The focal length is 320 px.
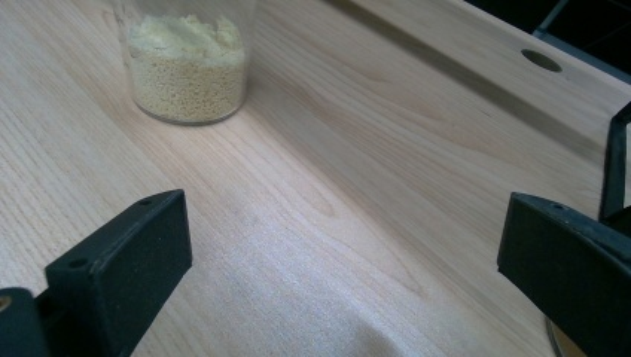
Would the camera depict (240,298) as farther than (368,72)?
No

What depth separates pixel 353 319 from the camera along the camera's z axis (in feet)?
0.381

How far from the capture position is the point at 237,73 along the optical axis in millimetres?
157

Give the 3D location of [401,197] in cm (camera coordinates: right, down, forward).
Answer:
(4.4, 0.9, 16.4)

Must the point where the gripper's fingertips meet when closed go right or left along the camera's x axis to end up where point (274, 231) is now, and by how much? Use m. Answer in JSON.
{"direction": "left", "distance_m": 0.025}

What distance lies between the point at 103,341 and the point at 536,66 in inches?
17.39

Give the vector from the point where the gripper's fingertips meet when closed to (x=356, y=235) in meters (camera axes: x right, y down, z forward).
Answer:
(0.009, 0.018, 0.029)

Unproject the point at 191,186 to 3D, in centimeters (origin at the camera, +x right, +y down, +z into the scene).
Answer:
(-5.2, 0.4, 13.6)

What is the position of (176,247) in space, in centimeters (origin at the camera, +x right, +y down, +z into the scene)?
(-3.5, 1.7, 8.1)

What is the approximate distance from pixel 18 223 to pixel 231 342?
0.272 ft

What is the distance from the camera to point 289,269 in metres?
0.123

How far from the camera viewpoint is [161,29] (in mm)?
127

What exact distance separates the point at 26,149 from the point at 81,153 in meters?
0.019

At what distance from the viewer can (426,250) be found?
5.71 inches

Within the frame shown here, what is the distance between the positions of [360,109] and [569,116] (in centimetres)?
21.2

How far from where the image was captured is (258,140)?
16.5cm

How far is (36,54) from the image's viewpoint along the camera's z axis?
0.544 ft

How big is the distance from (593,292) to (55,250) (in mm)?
147

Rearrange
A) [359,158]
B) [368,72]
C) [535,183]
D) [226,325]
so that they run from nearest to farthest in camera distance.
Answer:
[226,325] → [359,158] → [535,183] → [368,72]

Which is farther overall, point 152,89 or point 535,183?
point 535,183

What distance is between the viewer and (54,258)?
104mm

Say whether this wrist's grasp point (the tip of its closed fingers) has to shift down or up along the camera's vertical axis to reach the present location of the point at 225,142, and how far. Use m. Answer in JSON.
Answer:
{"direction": "up", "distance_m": 0.024}

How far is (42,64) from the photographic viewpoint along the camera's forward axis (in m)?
0.162

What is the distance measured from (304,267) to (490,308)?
0.080m

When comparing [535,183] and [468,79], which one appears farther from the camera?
[468,79]

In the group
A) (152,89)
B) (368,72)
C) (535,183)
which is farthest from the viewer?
(368,72)

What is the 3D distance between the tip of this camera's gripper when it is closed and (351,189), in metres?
0.048
